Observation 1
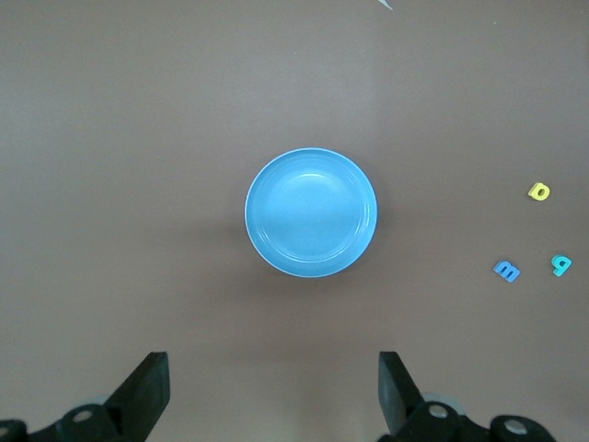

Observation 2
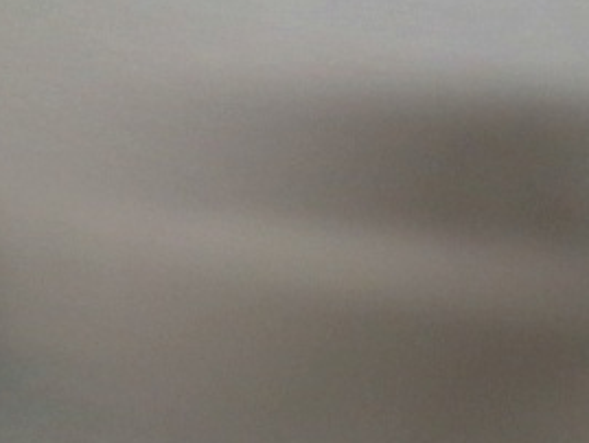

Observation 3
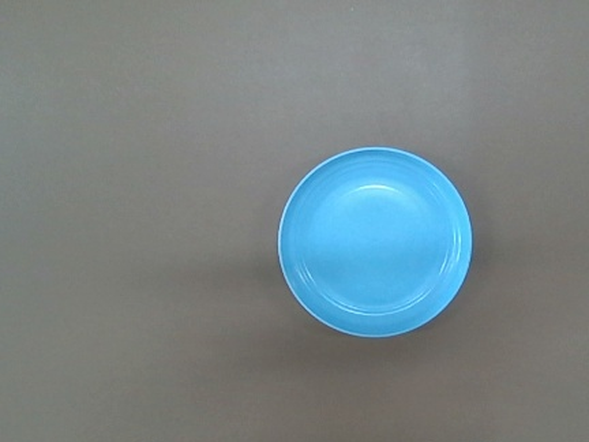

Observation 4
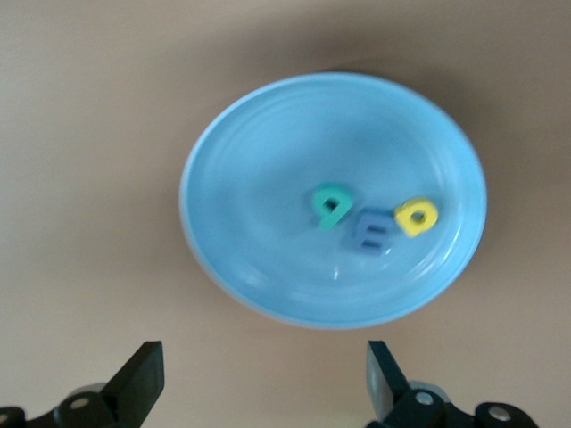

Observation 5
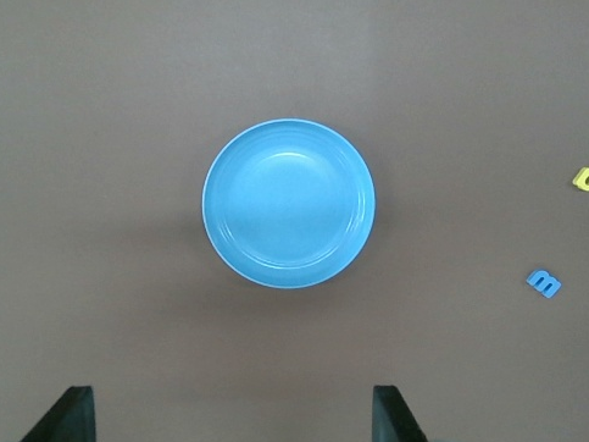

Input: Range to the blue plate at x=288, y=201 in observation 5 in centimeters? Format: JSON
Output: {"result_cm": 55.8}
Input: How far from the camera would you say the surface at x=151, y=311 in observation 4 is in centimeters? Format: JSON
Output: {"result_cm": 33.1}
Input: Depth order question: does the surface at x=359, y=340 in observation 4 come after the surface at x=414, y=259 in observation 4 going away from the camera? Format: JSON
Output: {"result": true}
